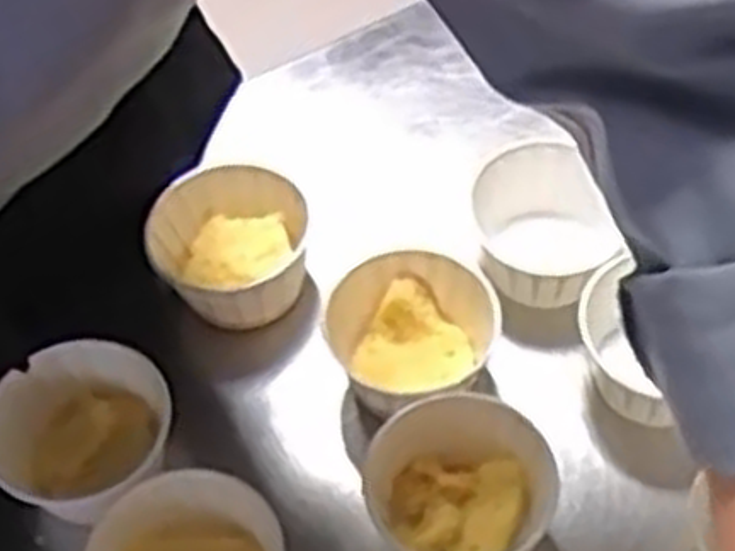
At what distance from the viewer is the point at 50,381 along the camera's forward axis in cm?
48.0

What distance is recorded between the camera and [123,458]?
471mm

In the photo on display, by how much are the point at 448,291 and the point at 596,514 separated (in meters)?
0.103

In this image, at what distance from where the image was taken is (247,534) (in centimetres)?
45.0

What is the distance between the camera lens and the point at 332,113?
59.9 centimetres

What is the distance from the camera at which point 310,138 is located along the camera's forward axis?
0.602 metres

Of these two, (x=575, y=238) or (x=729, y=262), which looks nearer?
(x=729, y=262)

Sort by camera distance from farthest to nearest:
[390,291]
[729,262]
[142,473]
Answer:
1. [390,291]
2. [142,473]
3. [729,262]

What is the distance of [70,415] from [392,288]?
135 millimetres

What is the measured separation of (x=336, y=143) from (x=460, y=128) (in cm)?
6.2

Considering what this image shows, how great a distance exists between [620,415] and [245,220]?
0.176m

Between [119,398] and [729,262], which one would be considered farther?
[119,398]

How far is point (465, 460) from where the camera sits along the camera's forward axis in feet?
1.530

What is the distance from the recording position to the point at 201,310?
49.7cm

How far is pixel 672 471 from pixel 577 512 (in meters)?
0.039

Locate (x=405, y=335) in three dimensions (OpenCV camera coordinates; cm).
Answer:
(1.5, 2.4, 49.9)

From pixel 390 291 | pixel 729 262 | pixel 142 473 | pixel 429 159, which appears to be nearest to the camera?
pixel 729 262

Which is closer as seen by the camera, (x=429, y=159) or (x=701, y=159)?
(x=701, y=159)

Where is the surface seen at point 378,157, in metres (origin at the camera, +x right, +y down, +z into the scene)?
(0.005, -0.055, 0.584)

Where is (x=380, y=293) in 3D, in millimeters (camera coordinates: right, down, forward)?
(5, 7, 498)

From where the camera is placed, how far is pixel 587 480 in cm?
47.5

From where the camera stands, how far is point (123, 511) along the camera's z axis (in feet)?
1.443

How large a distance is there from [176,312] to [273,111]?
0.139 m
